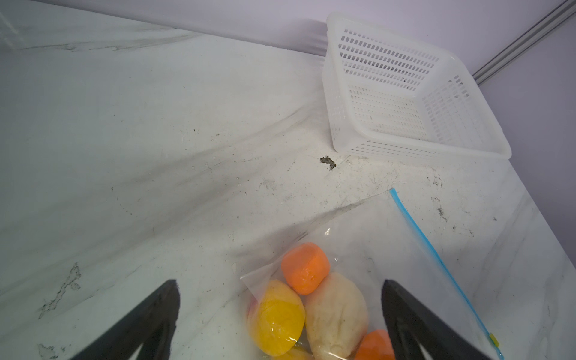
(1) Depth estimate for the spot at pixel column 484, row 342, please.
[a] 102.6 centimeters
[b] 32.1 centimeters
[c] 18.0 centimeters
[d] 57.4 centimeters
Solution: [b] 32.1 centimeters
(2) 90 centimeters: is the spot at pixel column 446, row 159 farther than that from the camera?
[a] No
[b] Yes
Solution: [a] No
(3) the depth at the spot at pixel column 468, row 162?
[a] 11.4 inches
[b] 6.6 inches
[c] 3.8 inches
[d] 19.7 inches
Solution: [d] 19.7 inches
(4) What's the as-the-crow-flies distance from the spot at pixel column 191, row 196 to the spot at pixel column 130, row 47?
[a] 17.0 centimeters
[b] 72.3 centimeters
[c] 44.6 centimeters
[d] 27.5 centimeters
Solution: [d] 27.5 centimeters
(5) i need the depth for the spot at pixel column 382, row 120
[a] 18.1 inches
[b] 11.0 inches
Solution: [a] 18.1 inches
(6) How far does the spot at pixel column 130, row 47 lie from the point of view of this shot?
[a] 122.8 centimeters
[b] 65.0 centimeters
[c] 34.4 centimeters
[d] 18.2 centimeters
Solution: [c] 34.4 centimeters
